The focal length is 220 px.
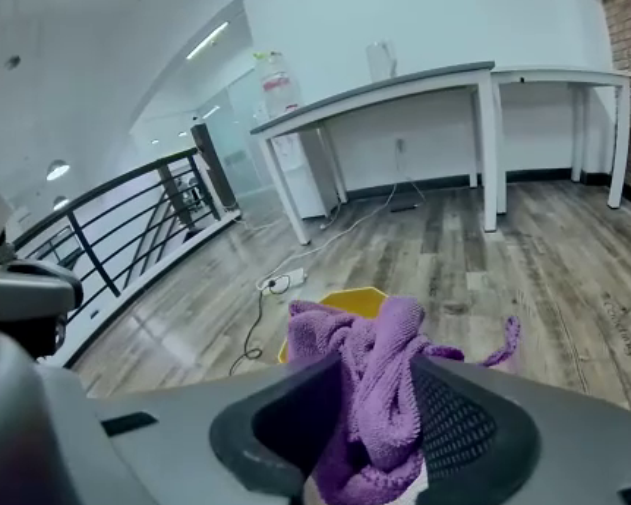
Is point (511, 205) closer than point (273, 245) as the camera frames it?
Yes

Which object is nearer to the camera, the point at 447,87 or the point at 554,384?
the point at 554,384

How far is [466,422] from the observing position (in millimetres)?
53

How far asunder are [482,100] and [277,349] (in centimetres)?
121.5

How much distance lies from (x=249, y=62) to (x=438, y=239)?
2735 millimetres

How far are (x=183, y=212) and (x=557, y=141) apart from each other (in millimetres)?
4173

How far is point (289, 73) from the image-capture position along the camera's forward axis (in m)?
1.51

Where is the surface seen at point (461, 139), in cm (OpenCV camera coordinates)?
(99.0, -81.7, 122.3)

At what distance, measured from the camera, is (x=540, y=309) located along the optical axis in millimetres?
429

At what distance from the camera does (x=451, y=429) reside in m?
0.06

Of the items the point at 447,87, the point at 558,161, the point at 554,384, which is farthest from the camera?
the point at 558,161

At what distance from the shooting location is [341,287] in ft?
3.07

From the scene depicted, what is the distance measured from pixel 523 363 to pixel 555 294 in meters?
0.30

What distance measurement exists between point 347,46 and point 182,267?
2330mm

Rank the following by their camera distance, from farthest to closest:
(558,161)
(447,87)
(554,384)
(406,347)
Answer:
(558,161)
(447,87)
(554,384)
(406,347)

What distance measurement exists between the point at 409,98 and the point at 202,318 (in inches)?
73.70

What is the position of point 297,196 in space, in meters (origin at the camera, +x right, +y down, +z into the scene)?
(-0.152, -0.451, 1.812)

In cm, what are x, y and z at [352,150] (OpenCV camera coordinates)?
(26.9, -83.7, 168.9)

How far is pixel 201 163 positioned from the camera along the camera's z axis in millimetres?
2581

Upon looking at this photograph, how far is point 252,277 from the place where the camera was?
1349mm

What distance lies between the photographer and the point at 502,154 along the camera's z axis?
2.591 ft

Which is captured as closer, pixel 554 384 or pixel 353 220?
pixel 554 384

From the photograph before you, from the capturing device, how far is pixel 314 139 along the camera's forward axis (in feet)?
5.41
